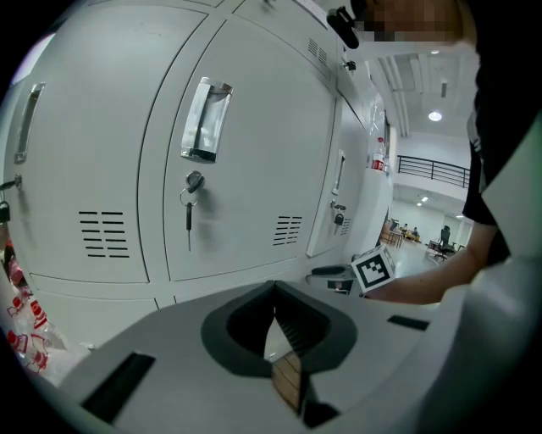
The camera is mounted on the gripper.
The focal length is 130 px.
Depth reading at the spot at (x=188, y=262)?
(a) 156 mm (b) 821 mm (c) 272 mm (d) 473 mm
a

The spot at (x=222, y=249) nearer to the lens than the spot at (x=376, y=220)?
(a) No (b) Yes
b

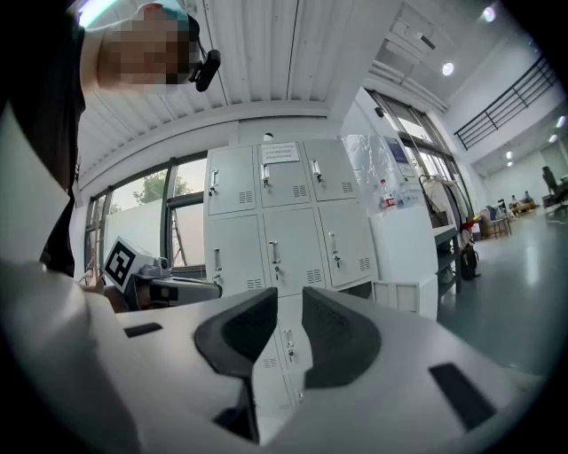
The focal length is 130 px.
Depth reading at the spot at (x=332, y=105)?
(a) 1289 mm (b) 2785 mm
a

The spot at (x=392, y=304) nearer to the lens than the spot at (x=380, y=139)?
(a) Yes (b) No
a

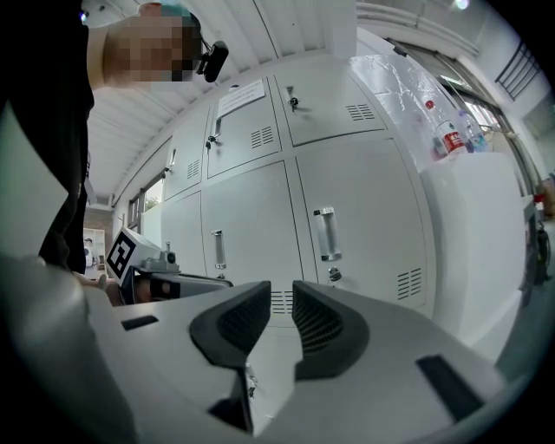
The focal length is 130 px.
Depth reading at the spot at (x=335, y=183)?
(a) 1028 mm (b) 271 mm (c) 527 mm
b

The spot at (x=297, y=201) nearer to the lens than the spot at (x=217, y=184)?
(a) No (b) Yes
b

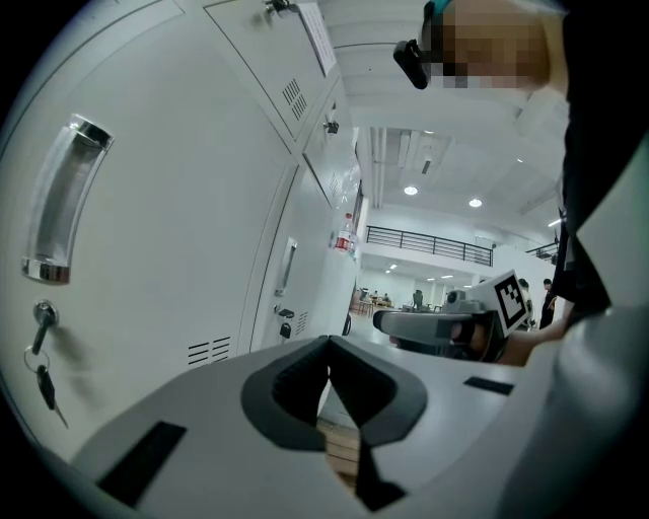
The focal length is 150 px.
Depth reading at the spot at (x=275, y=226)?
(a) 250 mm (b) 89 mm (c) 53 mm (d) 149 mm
a

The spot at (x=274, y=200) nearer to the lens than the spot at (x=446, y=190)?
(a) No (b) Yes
b

